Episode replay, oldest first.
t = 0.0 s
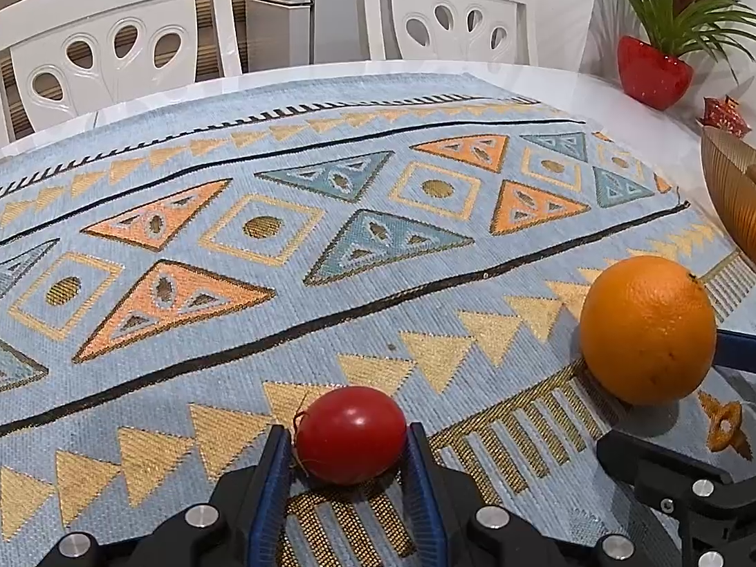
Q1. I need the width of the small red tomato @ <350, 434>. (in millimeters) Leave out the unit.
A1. 31

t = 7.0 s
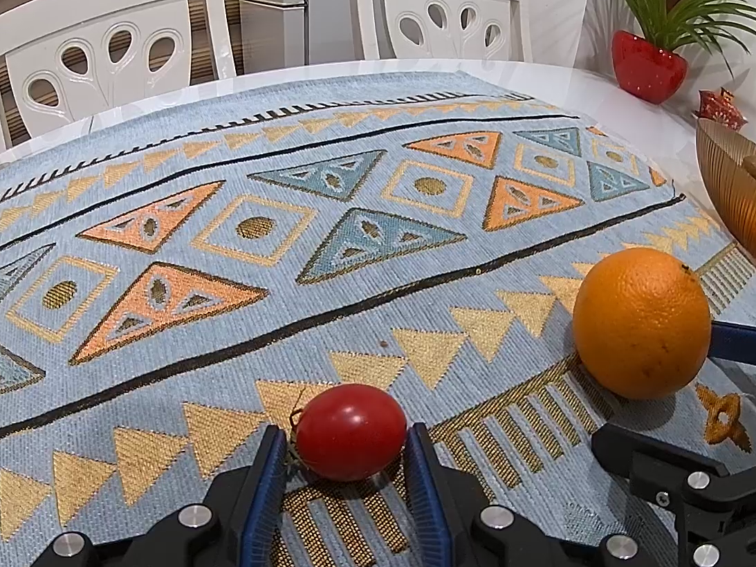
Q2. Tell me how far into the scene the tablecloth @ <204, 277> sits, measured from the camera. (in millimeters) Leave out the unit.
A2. 176

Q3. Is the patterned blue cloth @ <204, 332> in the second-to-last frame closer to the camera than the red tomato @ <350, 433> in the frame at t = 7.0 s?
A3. no

